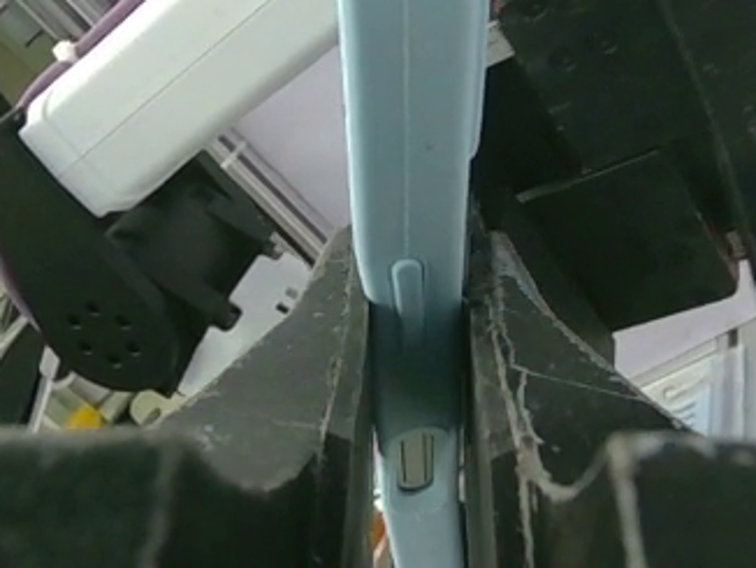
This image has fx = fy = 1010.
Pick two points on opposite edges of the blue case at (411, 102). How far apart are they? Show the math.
Real span ≈ 1.3 cm
Edge pixels: (346, 108), (480, 97)
Apparent span = √((480 − 346)² + (108 − 97)²) = 134 px
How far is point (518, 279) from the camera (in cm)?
11.9
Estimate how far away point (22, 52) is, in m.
0.77
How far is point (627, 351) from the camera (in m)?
0.80
